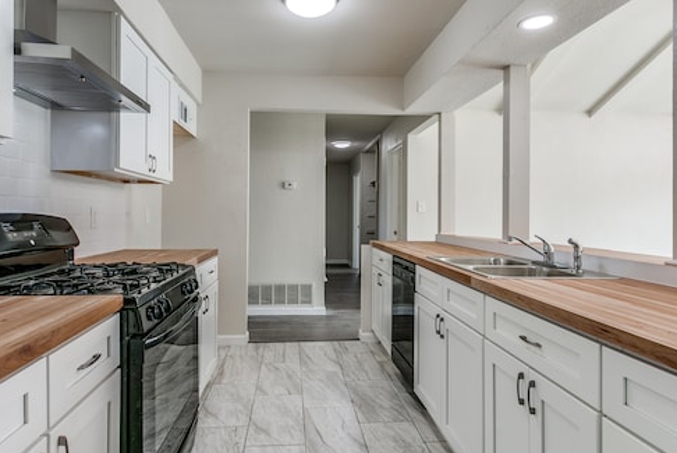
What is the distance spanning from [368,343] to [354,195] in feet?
17.1

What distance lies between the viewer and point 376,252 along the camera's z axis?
135 inches

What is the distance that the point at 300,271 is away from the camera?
4719mm

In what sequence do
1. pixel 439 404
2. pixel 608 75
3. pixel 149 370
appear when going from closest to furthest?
pixel 149 370 < pixel 439 404 < pixel 608 75

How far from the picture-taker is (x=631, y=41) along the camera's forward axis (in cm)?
371

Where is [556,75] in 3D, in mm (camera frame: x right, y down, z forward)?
(2264, -1573, 4235)

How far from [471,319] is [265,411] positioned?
1.39 meters

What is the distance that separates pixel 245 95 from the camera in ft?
11.6

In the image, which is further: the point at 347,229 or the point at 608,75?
the point at 347,229

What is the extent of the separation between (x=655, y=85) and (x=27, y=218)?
5.64m

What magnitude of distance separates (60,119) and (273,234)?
113 inches

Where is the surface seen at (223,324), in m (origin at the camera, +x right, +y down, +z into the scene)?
(-1.00, 0.84, 3.53)

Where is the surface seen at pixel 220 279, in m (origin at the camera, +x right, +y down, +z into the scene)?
(-1.03, 0.46, 3.52)

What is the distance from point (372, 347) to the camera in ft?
11.6

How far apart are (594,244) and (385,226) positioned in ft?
8.49

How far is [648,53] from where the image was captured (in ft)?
12.8

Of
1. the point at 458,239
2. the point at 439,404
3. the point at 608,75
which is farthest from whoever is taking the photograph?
the point at 608,75

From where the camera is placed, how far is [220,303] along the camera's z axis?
11.6 feet

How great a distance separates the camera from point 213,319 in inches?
108

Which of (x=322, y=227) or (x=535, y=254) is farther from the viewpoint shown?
(x=322, y=227)

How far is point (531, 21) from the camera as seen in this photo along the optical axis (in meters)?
1.99

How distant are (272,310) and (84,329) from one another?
367cm

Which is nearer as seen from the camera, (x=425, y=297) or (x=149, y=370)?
(x=149, y=370)
